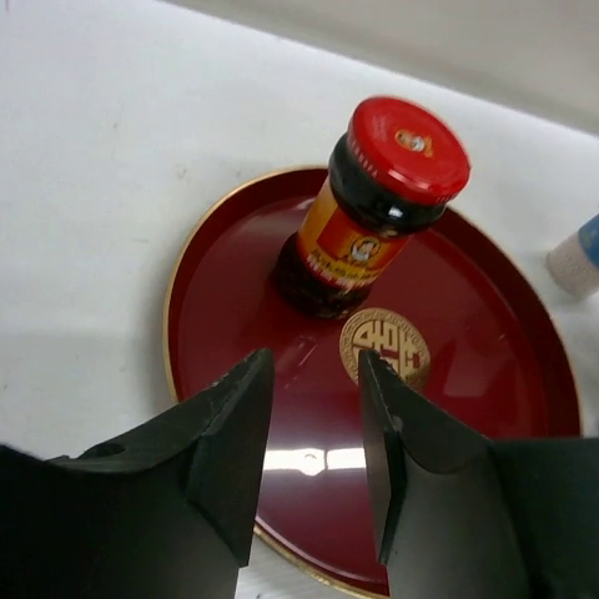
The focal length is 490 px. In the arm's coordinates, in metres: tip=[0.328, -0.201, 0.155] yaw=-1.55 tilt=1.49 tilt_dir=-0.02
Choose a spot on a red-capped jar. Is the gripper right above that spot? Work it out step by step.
Red-capped jar: at (401, 165)
Going straight down, the gripper lands at: (213, 474)
Offset right in the picture: about 0.040 m
Offset up in the picture: about 0.108 m
Picture right, in the arm's axes = (cos(yaw), sin(yaw)) = (cos(-1.55), sin(-1.55)) = (0.021, -1.000)
Picture up, in the arm's axes = (-sin(yaw), cos(yaw)) = (1.000, 0.021)
Move = offset right * picture right + offset up * picture up = 0.040 * (0.021, -1.000) + 0.108 * (1.000, 0.021) = (0.109, -0.038) m
Goal = tip + move = (0.328, -0.201) + (0.109, -0.038) = (0.437, -0.239) m
Length of the move = sqrt(0.109^2 + (-0.038)^2) = 0.115 m
Lined up (within 0.02 m)? 0.115 >= 0.02, so no
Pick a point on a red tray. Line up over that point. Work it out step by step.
Red tray: at (453, 293)
Going straight down, the gripper lands at: (213, 474)
Offset right in the picture: about 0.171 m
Offset up in the picture: about 0.159 m
Picture right, in the arm's axes = (cos(yaw), sin(yaw)) = (cos(-1.55), sin(-1.55)) = (0.021, -1.000)
Picture up, in the arm's axes = (-sin(yaw), cos(yaw)) = (1.000, 0.021)
Move = offset right * picture right + offset up * picture up = 0.171 * (0.021, -1.000) + 0.159 * (1.000, 0.021) = (0.163, -0.168) m
Goal = tip + move = (0.328, -0.201) + (0.163, -0.168) = (0.491, -0.369) m
Length of the move = sqrt(0.163^2 + (-0.168)^2) = 0.234 m
Lined up before the move (within 0.02 m)? 0.234 >= 0.02, so no
